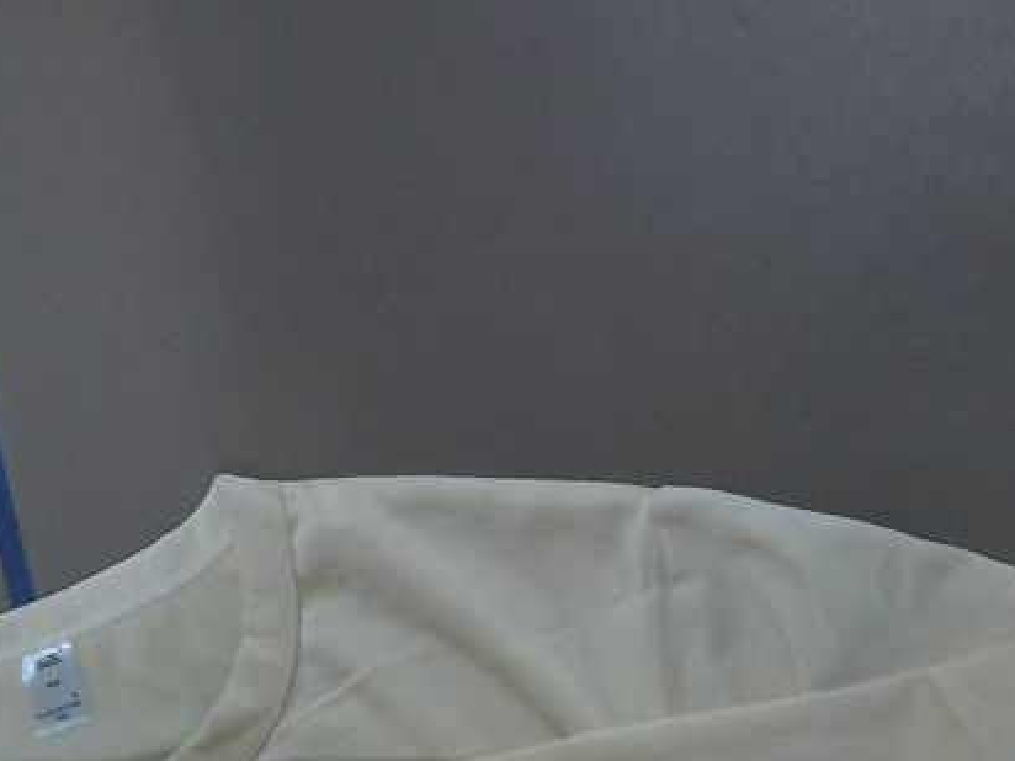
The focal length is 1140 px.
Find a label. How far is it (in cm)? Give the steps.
Pixel: (55, 678)
Edges: (44, 651), (65, 727)
Span in the image = √((65 - 44)² + (727 - 651)²) = 79 px
True span ≈ 2.5 cm
Depth = focal length · true span / span in the image = 1140 · 2.5 / 79 = 36.1 cm
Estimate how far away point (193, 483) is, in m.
0.350
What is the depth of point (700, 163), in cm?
30.6
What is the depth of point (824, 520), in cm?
28.0
